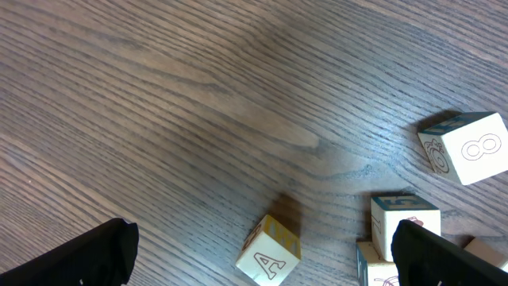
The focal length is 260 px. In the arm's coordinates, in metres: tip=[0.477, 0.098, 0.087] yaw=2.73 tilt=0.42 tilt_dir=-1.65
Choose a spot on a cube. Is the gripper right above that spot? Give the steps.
Cube: pixel (464, 143)
Where the gripper would land: (272, 183)
Offset right in the image ≈ 0.106 m
Offset up in the image ≈ 0.032 m
Image right, in the arm's axes = (cos(yaw), sin(yaw)) = (cos(2.73), sin(2.73)) = (-0.916, 0.400)
Image up, in the arm's axes = (-sin(yaw), cos(yaw)) = (-0.400, -0.916)
Move = offset right × image right + offset up × image up = 0.106 × (-0.916, 0.400) + 0.032 × (-0.400, -0.916) = (-0.110, 0.013) m
Goal = tip + move = (0.477, 0.098) + (-0.110, 0.013) = (0.367, 0.111) m
Distance to move = √((-0.110)² + 0.013²) = 0.111 m
Lined up (within 0.02 m)? 0.111 ≥ 0.02, so no
